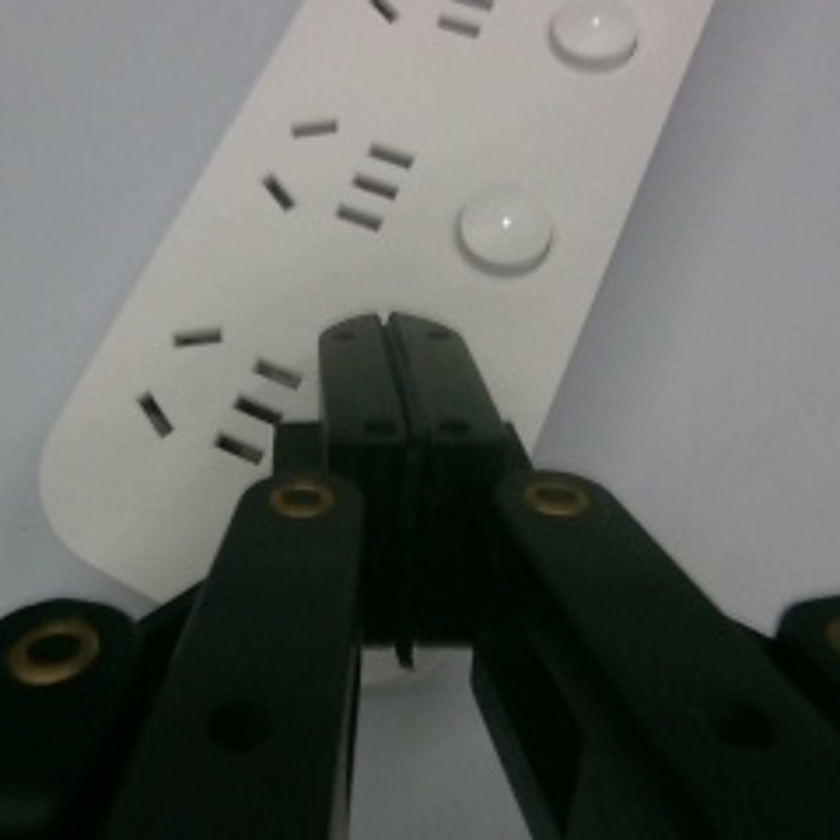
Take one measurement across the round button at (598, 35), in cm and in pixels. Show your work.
True size ≈ 1.5 cm
Opposite edges: (551, 35), (635, 35)
Size in the image = 635 - 551 = 84 px
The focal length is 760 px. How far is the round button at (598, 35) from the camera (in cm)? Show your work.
Depth = focal length · true size / size in the image = 760 · 1.5 / 84 = 13.6 cm
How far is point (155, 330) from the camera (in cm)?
12.6
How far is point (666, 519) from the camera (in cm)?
13.6
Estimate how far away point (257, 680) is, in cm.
5.6
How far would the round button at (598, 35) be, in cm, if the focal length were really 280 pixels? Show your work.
Depth = focal length · true size / size in the image = 280 · 1.5 / 84 = 5.0 cm
